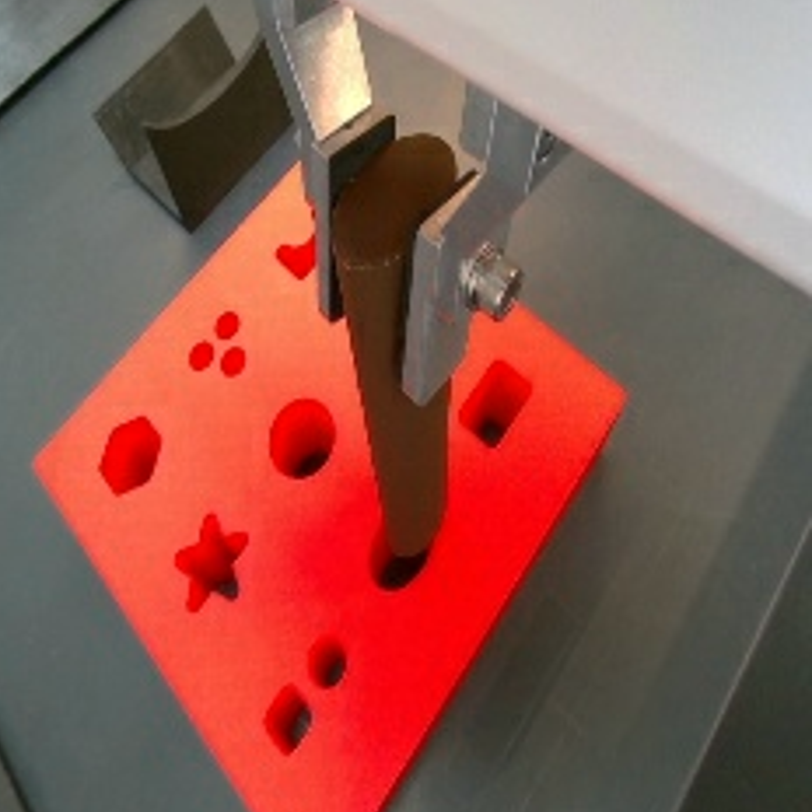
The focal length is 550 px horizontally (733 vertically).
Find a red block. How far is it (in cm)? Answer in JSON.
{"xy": [313, 670], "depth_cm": 25.3}
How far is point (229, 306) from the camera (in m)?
0.324
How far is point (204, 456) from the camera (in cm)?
29.1
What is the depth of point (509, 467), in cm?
26.9
